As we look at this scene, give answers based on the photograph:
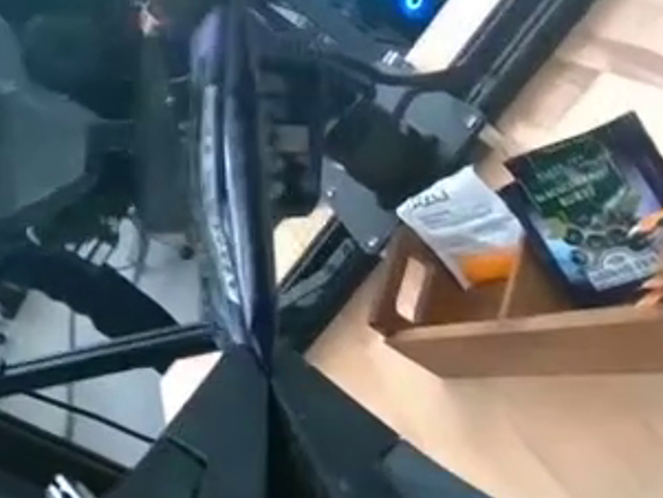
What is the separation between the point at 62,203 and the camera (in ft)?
0.493

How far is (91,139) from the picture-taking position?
0.460ft

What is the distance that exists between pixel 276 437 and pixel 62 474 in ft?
1.777

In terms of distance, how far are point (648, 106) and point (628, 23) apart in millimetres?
81

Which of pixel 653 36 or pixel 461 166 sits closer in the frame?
pixel 653 36

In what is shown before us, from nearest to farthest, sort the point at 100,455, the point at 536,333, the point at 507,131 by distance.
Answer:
the point at 536,333
the point at 507,131
the point at 100,455

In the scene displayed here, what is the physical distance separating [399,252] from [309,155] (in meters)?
0.204

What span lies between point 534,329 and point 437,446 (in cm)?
10.8

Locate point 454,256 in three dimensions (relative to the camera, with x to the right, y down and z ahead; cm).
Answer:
(6.9, 0.5, 43.6)

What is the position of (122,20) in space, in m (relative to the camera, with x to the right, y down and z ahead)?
(-0.066, -0.072, 0.222)

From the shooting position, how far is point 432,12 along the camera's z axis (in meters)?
2.669

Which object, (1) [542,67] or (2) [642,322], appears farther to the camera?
(1) [542,67]

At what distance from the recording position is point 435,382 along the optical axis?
1.489 feet

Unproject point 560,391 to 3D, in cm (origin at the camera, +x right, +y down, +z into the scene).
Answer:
(11.2, 7.2, 38.5)

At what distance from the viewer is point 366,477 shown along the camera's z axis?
0.224 ft

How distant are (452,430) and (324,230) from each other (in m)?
0.241

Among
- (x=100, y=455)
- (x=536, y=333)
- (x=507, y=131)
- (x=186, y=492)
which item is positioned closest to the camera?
(x=186, y=492)

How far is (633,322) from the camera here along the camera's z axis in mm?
304

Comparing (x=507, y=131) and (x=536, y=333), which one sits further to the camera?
(x=507, y=131)

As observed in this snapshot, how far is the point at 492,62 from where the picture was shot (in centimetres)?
55.9

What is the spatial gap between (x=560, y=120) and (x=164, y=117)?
0.359 m

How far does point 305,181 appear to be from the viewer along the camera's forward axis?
10.18 inches

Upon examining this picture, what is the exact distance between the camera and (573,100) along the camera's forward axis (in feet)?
1.621
